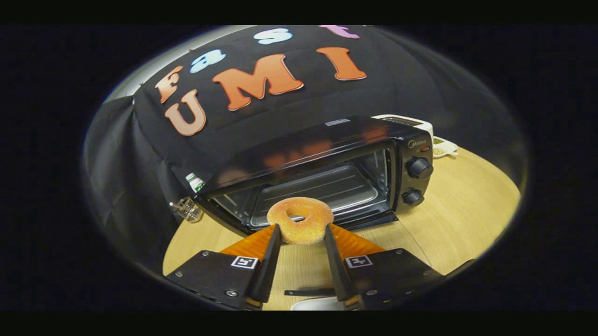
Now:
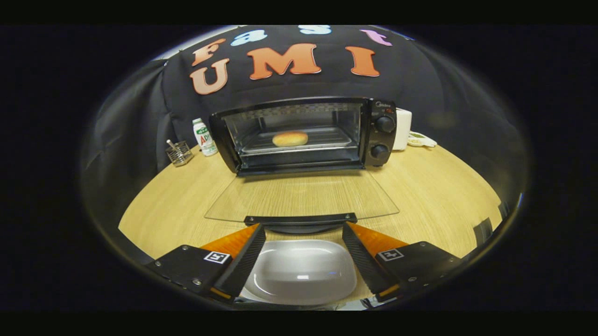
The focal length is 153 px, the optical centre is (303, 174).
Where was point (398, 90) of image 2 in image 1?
[391, 89]
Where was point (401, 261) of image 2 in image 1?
on the gripper
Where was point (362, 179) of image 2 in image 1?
[395, 228]
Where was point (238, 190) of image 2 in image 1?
hidden
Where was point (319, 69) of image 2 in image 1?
[301, 83]
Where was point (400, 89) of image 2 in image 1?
[393, 88]
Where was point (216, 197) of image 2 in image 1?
hidden
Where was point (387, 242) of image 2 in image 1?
on the gripper
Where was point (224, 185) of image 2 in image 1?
hidden
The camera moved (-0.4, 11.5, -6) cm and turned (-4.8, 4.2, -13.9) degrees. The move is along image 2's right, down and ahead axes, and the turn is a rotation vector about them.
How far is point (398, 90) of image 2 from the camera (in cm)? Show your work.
Match in image 1: (391, 89)
Lens distortion: too large to triangulate
Estimated depth ≈ 62.5 cm
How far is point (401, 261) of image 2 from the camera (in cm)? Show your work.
Match in image 1: it moves with the camera, so can't triangulate
Estimated depth ≈ 6.0 cm
